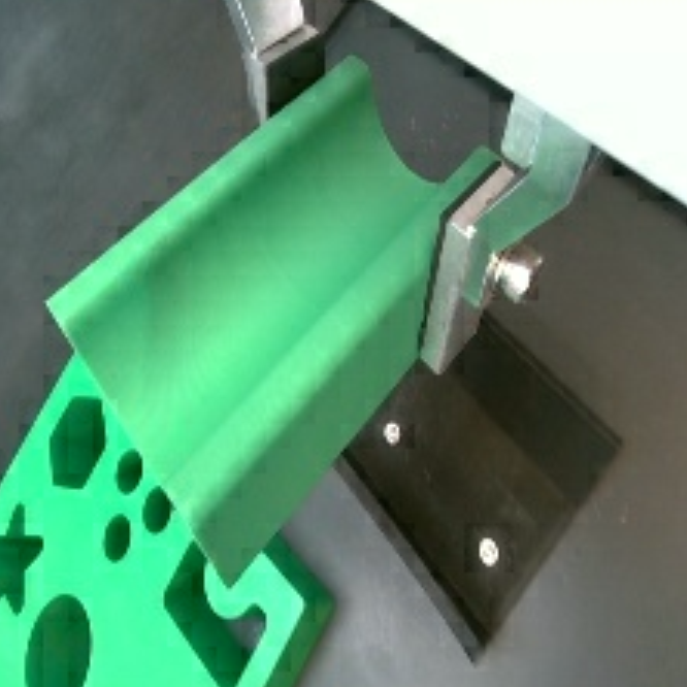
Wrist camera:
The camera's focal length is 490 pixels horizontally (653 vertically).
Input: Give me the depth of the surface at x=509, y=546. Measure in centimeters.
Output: approx. 26.9cm
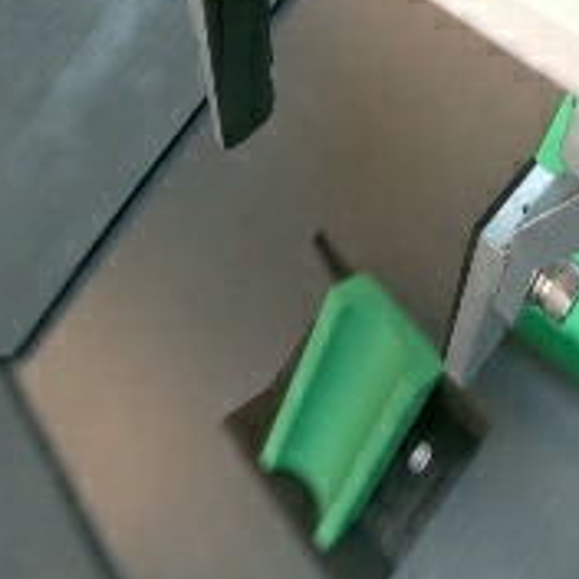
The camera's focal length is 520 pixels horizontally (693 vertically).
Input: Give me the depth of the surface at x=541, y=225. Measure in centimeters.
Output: approx. 10.2cm
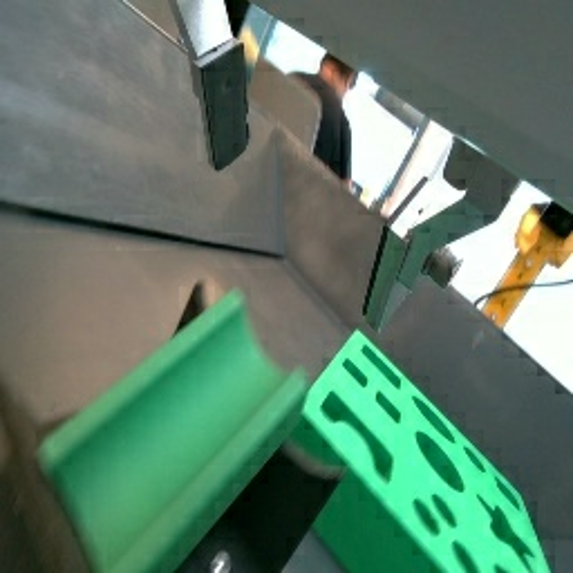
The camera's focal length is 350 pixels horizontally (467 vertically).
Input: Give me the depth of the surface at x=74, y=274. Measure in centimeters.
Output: approx. 27.8cm
